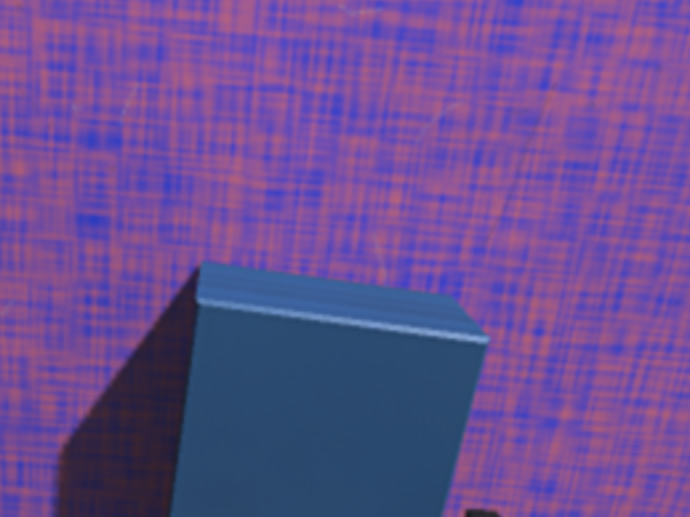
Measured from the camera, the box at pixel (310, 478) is 14.4 centimetres away.
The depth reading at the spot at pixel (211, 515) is 14.4 centimetres.
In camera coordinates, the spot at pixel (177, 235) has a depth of 15.6 centimetres.
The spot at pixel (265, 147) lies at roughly 15.4 centimetres from the camera.
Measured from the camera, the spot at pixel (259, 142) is 15.4 centimetres away.
